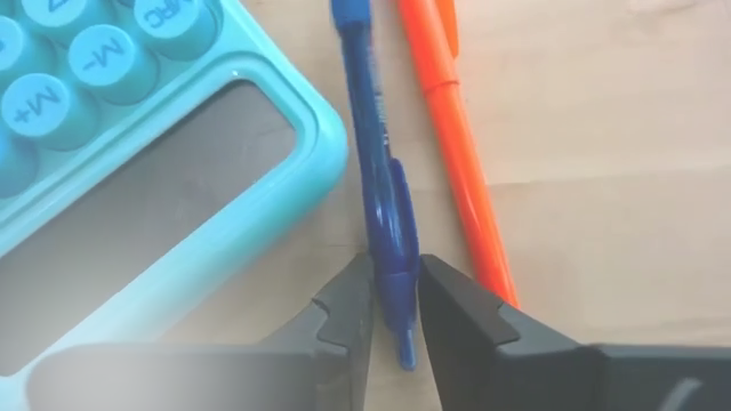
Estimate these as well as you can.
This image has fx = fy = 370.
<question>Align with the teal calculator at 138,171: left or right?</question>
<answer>From the hand's current position, the teal calculator at 138,171 is to the left.</answer>
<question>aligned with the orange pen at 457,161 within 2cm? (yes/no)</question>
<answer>No</answer>
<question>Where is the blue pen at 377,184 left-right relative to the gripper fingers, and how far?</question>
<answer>The left/right displacement of the blue pen at 377,184 relative to the tool tip is 0.8cm to the left.</answer>
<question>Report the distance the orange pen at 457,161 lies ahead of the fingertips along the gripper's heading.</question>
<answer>The axial distance from the jaws to the orange pen at 457,161 is 1.3cm.</answer>
